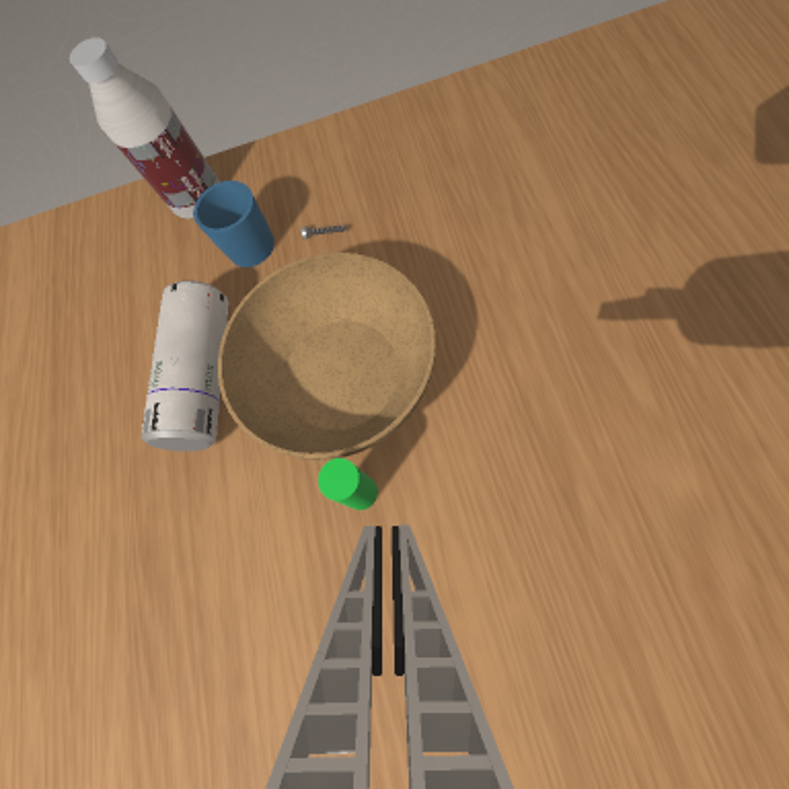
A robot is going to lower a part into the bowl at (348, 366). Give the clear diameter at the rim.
6 inches
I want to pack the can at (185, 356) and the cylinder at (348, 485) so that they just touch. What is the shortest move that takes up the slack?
4 inches
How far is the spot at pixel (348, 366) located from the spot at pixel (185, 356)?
5 inches
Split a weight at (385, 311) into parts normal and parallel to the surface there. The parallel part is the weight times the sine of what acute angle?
47 deg
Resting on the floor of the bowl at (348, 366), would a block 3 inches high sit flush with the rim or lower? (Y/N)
N
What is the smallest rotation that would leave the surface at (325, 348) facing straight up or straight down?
0 deg
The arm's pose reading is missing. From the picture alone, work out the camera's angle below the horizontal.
69 deg
